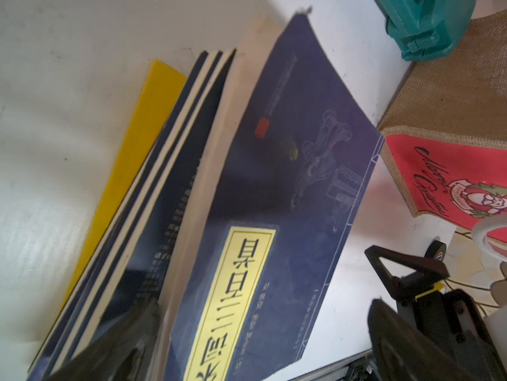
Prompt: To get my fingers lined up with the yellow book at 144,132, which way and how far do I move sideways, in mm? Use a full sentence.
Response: Centering the tool tip on the yellow book at 144,132 calls for a sideways translation of 74 millimetres left.

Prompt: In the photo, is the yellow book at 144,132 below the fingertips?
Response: No.

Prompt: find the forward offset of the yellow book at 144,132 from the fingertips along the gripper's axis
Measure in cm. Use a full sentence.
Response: The gripper's remaining advance to be level with the yellow book at 144,132 is 7.2 centimetres.

